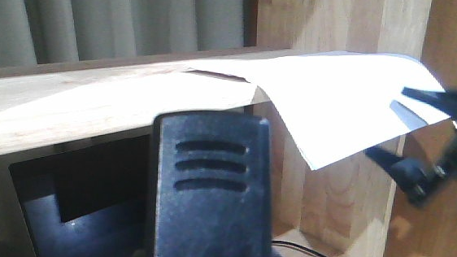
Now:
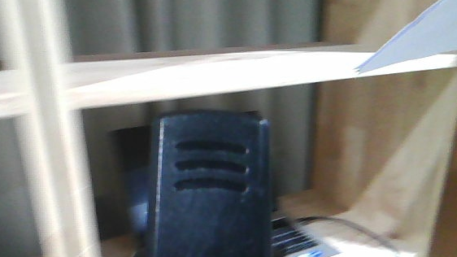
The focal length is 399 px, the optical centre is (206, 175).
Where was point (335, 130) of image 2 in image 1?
[273, 142]
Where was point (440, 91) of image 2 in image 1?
hidden
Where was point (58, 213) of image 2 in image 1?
out of view
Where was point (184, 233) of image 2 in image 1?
moved
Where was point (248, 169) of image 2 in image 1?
moved
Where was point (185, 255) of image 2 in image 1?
moved
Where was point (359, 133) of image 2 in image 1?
hidden
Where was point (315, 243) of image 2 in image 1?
out of view
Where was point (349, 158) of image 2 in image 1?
[290, 172]
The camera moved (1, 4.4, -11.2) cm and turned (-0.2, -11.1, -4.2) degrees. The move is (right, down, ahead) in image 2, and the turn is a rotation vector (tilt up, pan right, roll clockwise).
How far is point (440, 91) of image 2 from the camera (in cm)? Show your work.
Match in image 1: hidden, so can't triangulate
Depth: about 62.9 cm
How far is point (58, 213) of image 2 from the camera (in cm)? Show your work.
Match in image 1: out of view, so can't triangulate
Depth: about 37.4 cm
